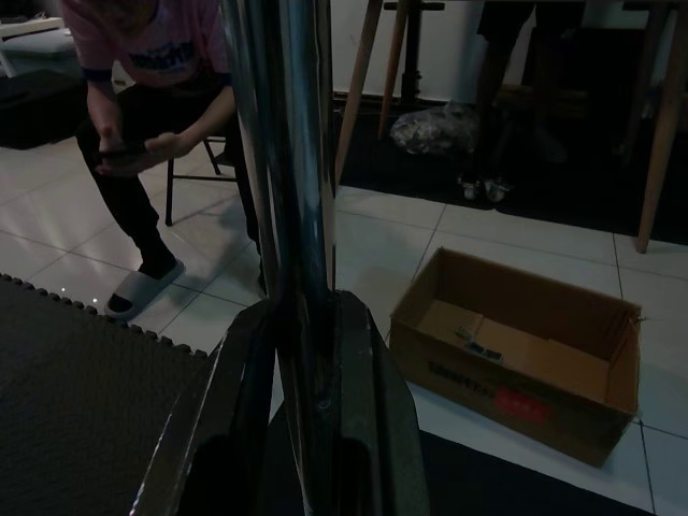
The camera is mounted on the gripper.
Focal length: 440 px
The range from the camera to the point at <555, 294> is 91 cm.
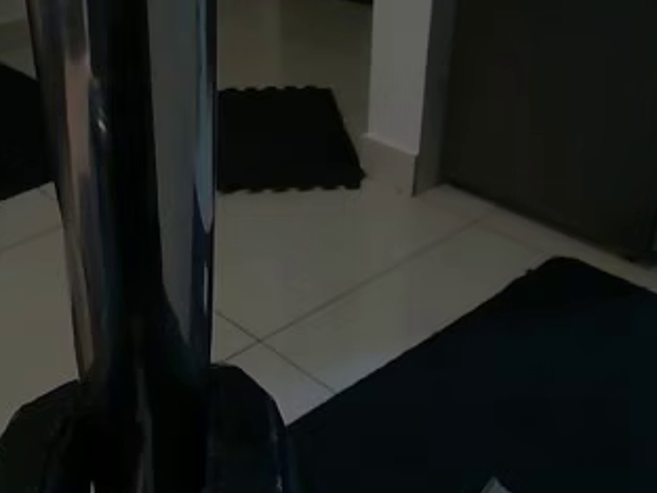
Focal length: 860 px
The range from the camera to the point at <647, 258> is 142 cm.
